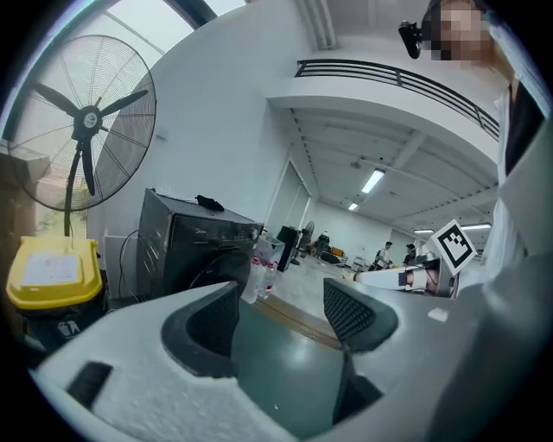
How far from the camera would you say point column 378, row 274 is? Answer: 0.15 m
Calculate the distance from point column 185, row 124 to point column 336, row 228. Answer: 6.19 m
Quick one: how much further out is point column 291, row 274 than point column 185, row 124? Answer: 2.23 m
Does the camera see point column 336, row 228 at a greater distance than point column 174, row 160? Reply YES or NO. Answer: YES
